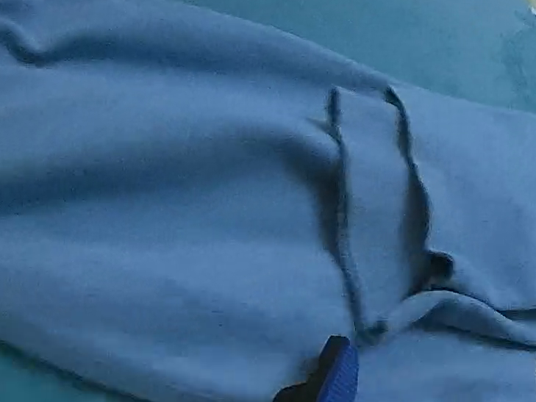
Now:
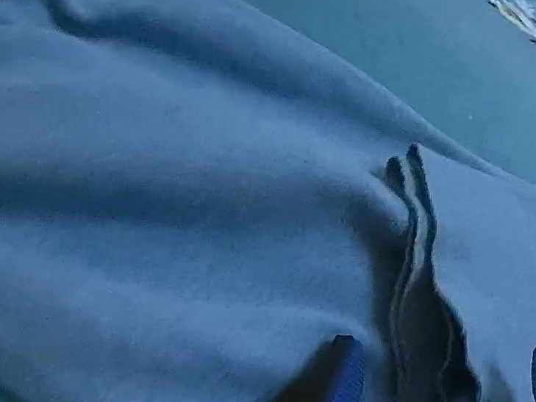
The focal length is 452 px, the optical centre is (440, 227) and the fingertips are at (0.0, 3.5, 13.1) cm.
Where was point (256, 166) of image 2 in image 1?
[196, 133]
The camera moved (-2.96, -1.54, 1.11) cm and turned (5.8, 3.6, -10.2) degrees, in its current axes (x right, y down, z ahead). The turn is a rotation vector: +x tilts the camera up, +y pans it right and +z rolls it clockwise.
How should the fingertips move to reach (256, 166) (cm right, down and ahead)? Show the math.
In image 1: (196, 133)
Lens distortion: too large to triangulate
Depth by eye ≈ 11.2 cm
Right of the camera ≈ -4.9 cm
Down from the camera ≈ -1.6 cm
Offset = (right, down, depth) - fingertips = (-4.9, -1.6, 11.2) - (0.0, 3.5, 13.1) = (-4.9, -5.1, -1.9) cm
Would closing now pinch that exact spot? no
